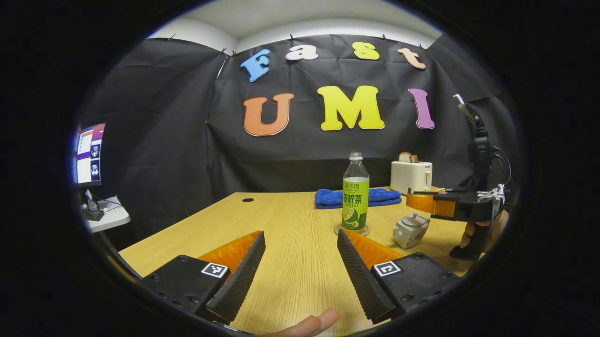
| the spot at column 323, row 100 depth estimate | 27.6 inches |
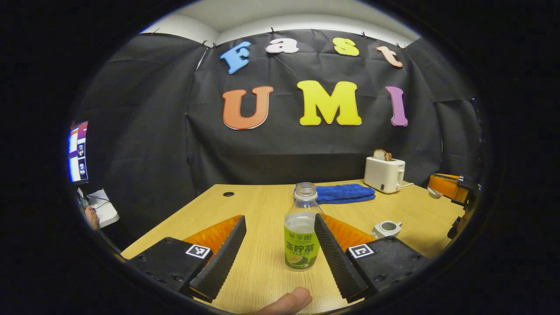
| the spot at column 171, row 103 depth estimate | 22.1 inches |
